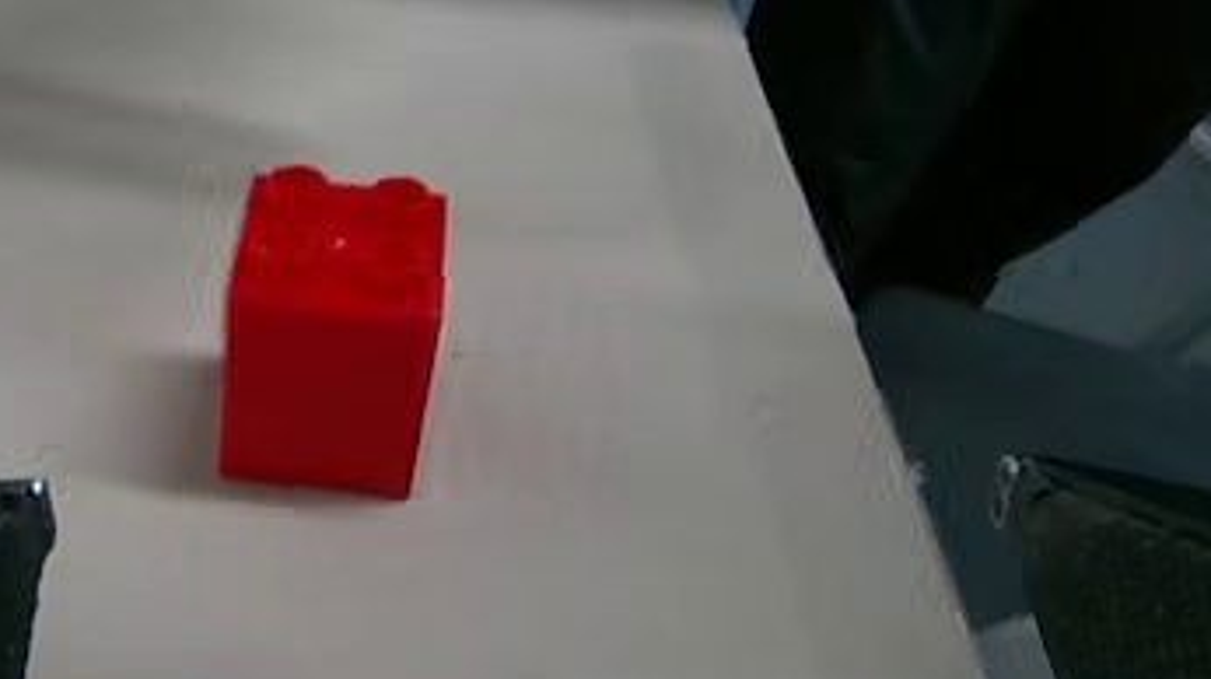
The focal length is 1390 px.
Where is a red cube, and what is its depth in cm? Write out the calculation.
Position in the image: (341, 267)
Endpoints: (315, 484), (349, 188)
Size in the image = √((349 - 315)² + (484 - 188)²) = 298 px
Real size ≈ 4.5 cm
Depth = focal length · real size / size in the image = 1390 · 4.5 / 298 = 21.0 cm
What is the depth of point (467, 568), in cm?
21.0
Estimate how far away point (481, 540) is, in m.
0.214
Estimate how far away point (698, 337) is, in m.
0.257
